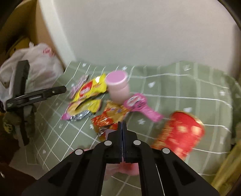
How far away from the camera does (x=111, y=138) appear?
8.8 centimetres

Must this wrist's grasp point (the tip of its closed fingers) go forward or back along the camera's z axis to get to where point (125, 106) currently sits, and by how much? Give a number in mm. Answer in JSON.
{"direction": "forward", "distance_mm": 72}

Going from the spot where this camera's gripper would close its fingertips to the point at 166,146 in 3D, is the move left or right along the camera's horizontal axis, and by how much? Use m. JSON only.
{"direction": "right", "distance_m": 0.058}

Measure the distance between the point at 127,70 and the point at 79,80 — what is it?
19.5cm

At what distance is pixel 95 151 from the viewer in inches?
2.58

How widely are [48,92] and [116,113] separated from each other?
6.22 inches

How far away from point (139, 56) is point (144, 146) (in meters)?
0.238

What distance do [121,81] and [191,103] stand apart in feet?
0.498

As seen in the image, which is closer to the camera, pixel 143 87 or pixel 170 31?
pixel 170 31

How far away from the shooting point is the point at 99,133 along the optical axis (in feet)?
0.597

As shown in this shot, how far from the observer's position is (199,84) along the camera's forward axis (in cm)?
13.6

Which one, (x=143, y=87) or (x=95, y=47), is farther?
(x=95, y=47)

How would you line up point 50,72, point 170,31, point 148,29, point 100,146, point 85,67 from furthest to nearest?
1. point 85,67
2. point 50,72
3. point 148,29
4. point 170,31
5. point 100,146

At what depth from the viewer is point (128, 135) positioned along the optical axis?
93 mm

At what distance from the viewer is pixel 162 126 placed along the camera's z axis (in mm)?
170

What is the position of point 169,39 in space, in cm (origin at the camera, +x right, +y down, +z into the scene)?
(11.5, -14.5, 16.0)

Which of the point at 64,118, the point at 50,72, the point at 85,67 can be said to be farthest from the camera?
the point at 85,67

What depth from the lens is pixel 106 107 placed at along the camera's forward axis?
201mm

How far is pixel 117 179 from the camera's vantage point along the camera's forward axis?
121 mm

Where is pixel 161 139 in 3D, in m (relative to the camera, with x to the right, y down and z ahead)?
(0.055, 0.051, 0.111)

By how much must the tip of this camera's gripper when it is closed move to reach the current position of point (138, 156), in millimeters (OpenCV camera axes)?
(14, 9, -64)

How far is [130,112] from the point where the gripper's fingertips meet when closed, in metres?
0.083

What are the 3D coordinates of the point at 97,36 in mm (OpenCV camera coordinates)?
(-73, -205, 236)

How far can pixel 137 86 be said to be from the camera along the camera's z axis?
24.0 cm

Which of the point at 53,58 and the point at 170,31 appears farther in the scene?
the point at 53,58

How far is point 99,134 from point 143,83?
0.536 ft

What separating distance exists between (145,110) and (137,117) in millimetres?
24
